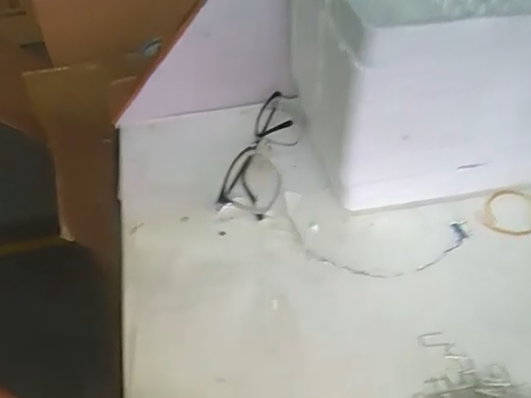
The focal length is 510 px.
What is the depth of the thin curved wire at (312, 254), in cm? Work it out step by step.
Edges: (291, 226), (469, 236)
Physical span ≈ 12.8 cm
Span in the image = √((469 − 291)² + (236 − 226)²) = 178 px
Distance from the camera = focal length × physical span ÷ span in the image = 510 × 12.8 ÷ 178 = 36.7 cm
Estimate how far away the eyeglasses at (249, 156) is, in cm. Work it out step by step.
Edges: (278, 90), (235, 211)
Physical span ≈ 10.6 cm
Span in the image = √((278 − 235)² + (211 − 90)²) = 128 px
Distance from the camera = focal length × physical span ÷ span in the image = 510 × 10.6 ÷ 128 = 42.2 cm
